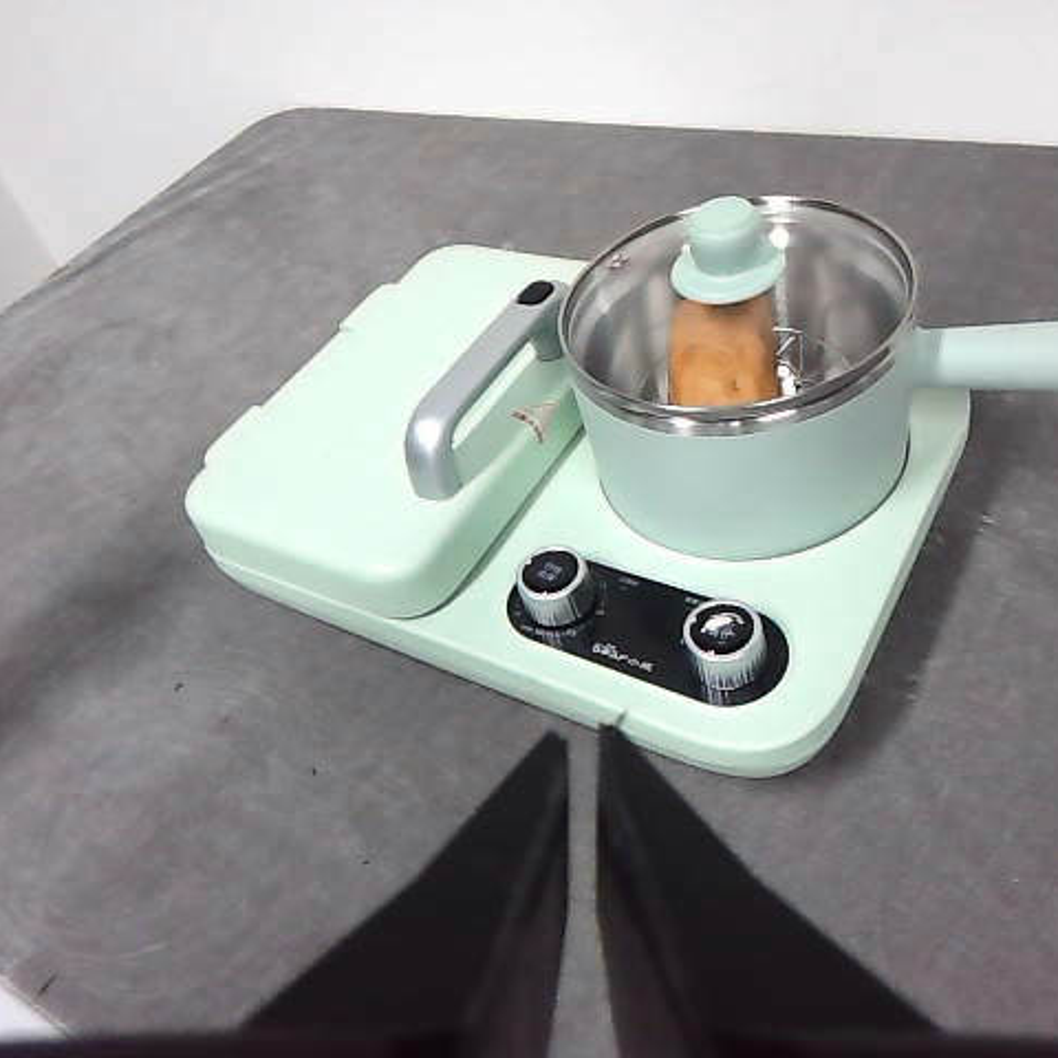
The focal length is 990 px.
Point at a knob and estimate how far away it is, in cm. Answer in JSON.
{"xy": [724, 638], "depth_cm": 40.7}
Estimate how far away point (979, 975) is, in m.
0.371
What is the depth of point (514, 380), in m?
0.504
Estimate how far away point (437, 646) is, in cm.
46.7
